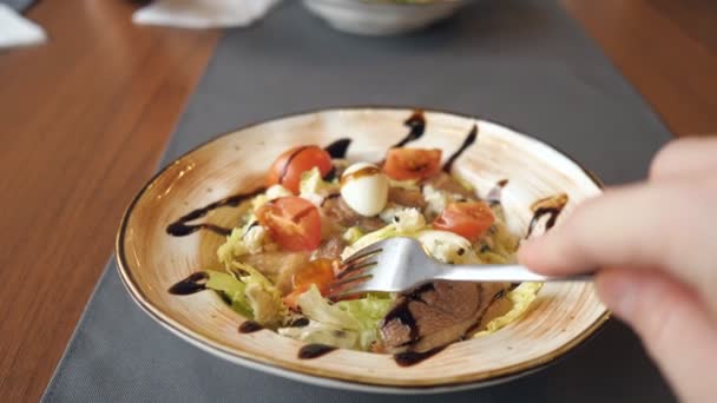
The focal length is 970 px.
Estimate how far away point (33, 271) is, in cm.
54.0
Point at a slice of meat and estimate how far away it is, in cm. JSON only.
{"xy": [436, 315], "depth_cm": 46.8}
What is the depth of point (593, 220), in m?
0.344
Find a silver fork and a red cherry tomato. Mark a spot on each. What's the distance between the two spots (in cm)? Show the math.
Silver fork: at (418, 270), depth ~ 47.2 cm
Red cherry tomato: at (297, 165), depth ~ 56.8 cm
Offset in the image plane ~ 8.4 cm
Depth offset = 56.8 - 47.2 = 9.6 cm
Distance = sqrt(offset in the image plane**2 + depth offset**2) = sqrt(8.4**2 + 9.6**2) = 12.8 cm
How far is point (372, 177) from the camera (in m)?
0.537
